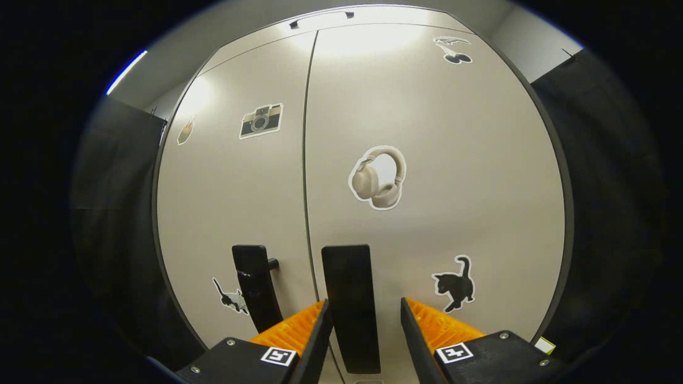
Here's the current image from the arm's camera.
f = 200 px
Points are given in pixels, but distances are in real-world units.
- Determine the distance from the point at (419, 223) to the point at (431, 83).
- My estimate is 15.4cm.
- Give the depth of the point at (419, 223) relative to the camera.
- 14.1cm, roughly.
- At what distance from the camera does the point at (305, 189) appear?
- Somewhere near 16.2cm.
